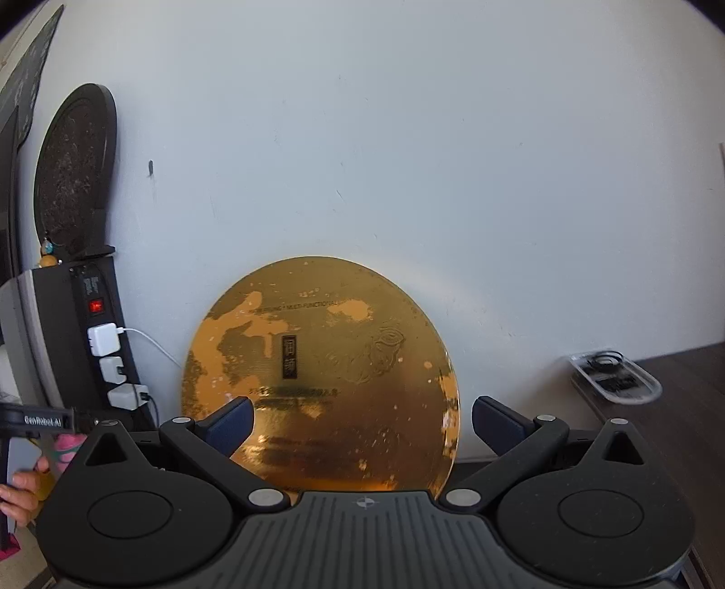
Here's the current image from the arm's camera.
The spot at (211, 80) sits 38.9cm from the camera.
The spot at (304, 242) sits 42.5cm from the camera.
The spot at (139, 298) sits 50.1cm from the camera.
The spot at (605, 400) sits 29.5cm from the camera.
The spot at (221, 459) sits 7.0cm from the camera.
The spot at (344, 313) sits 35.8cm from the camera.
